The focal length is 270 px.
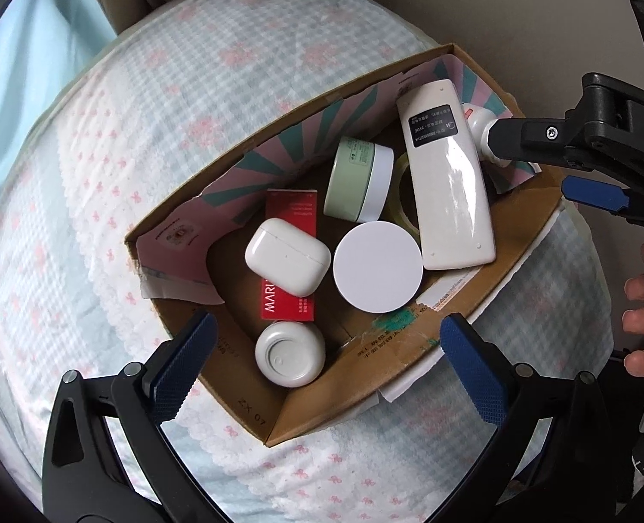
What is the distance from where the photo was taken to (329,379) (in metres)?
0.183

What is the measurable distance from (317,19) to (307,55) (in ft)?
0.287

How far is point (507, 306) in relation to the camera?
233 mm

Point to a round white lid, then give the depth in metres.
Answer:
(377, 268), 0.188 metres

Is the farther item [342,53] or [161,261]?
[342,53]

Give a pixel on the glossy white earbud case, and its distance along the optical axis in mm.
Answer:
(287, 262), 178 mm

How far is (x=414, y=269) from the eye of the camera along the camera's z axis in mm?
188

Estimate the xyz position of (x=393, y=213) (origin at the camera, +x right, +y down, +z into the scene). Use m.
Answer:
(0.058, -0.038, 0.206)

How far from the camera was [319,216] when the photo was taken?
0.780 feet

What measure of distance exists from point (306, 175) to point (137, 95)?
29.2 centimetres

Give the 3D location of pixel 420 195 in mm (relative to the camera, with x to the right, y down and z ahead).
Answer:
(73, -49, 184)

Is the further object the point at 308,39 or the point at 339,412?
the point at 308,39

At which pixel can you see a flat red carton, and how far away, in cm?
(291, 302), 19.7 cm

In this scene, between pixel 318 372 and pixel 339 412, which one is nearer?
pixel 339 412

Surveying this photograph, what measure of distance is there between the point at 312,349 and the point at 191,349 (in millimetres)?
113

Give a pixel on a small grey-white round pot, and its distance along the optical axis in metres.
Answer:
(289,354), 0.191 metres

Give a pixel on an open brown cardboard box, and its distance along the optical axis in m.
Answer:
(420, 362), 0.149 m

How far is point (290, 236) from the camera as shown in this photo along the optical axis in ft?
0.590

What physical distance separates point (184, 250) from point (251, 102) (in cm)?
17.8

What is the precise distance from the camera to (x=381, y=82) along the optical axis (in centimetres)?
15.8

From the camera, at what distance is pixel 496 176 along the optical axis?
8.51 inches

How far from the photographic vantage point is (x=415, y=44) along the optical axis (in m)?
0.247
